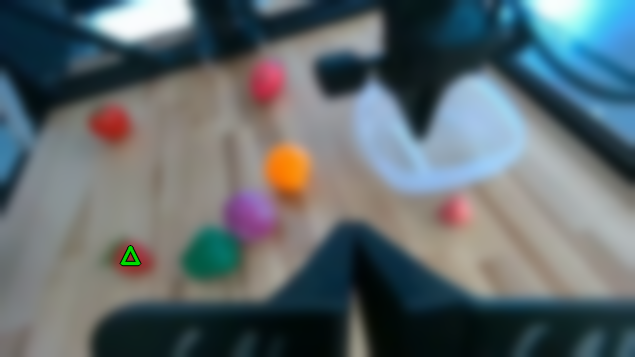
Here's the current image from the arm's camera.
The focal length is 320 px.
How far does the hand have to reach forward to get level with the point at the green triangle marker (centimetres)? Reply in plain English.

Projected onto the approach axis, the distance from the fingertips to the point at the green triangle marker comes to 19.4 cm.

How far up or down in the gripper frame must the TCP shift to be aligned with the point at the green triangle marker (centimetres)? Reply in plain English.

The TCP, moving up or down in the tool frame to center on the point at the green triangle marker, needs to go 13.7 cm down.

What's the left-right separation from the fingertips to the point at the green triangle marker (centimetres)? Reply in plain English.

Relative to the jaws, the side-to-side position of the point at the green triangle marker is 21.7 cm left.

